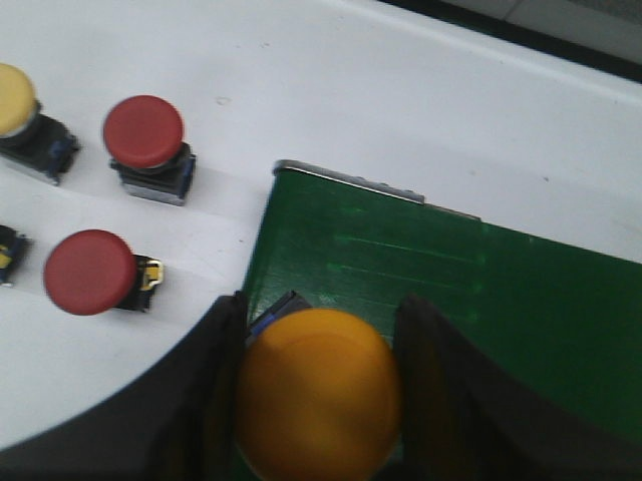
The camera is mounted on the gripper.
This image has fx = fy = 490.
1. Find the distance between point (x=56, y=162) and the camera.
0.283 m
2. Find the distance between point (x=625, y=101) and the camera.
0.386 m
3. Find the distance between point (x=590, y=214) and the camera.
0.352 m
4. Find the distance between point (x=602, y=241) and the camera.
0.348 m
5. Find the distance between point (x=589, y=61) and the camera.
0.388 m
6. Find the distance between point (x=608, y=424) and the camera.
0.242 m
